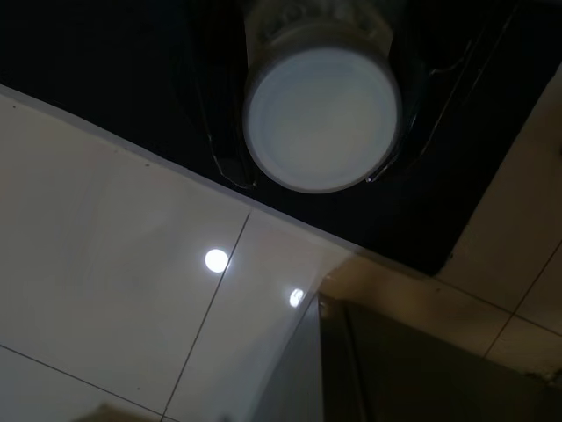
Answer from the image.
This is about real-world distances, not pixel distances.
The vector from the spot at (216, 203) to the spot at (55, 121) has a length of 39 cm.
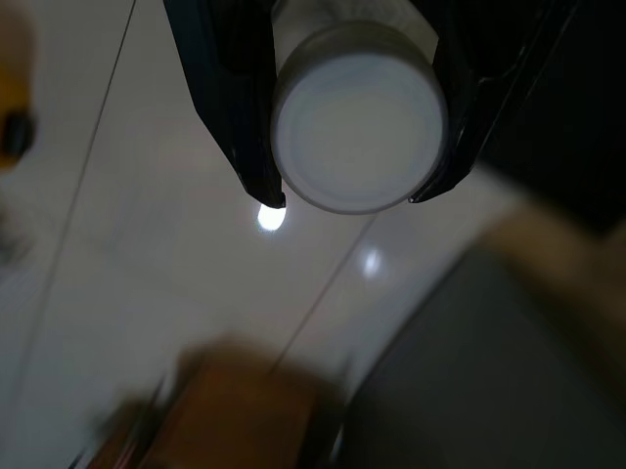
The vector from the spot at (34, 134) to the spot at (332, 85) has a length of 102 cm.
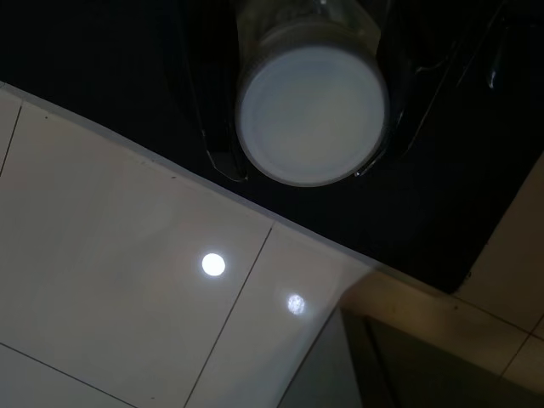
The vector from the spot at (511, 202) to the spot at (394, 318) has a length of 36 cm.
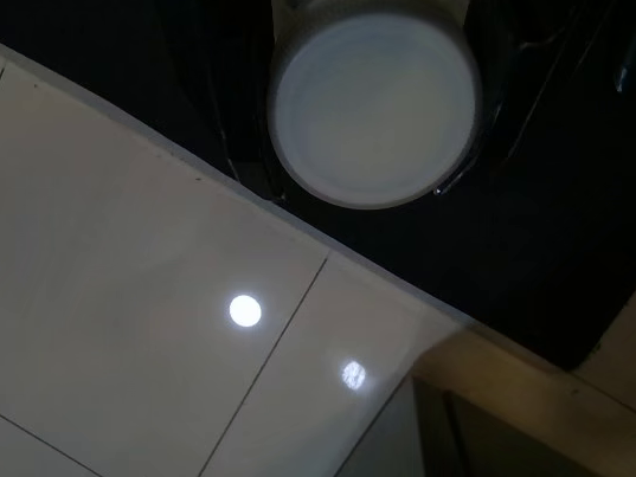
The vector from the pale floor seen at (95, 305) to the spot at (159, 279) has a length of 13 cm.
